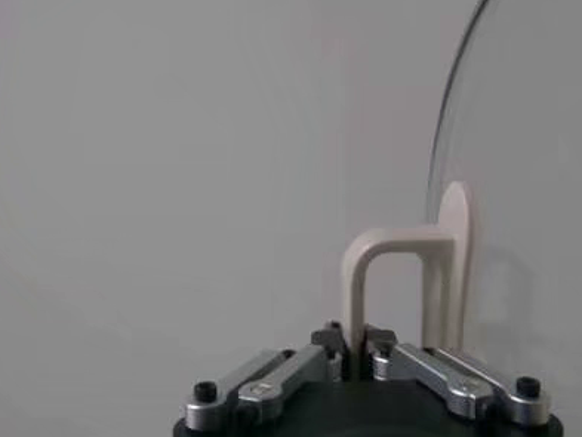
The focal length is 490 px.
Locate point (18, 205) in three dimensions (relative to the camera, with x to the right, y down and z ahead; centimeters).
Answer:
(-36.9, -1.8, 68.4)

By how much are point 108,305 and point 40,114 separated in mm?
267

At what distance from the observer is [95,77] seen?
2.098 feet

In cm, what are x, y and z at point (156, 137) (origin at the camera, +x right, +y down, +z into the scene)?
(-17.1, -10.3, 63.5)

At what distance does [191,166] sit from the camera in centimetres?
63.0

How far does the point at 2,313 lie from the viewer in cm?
71.5

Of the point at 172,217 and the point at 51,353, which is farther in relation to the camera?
the point at 51,353

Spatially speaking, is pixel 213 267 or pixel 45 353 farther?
pixel 45 353

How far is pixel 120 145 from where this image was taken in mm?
649

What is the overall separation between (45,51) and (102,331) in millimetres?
375

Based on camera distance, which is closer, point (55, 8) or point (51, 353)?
point (55, 8)

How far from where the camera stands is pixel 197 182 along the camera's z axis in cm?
63.2

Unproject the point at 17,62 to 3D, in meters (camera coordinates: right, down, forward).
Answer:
(-0.355, -0.201, 0.656)

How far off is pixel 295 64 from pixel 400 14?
0.129 m

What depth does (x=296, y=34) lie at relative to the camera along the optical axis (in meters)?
0.561

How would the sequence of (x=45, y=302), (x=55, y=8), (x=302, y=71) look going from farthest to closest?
(x=45, y=302), (x=55, y=8), (x=302, y=71)

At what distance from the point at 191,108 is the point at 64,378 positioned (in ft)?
1.386

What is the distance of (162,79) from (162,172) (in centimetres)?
11.6

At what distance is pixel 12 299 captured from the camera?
0.708 m

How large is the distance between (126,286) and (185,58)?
0.310m

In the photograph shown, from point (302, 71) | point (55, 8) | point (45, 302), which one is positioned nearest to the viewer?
point (302, 71)

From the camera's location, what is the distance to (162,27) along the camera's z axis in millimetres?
604

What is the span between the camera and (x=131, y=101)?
0.634m
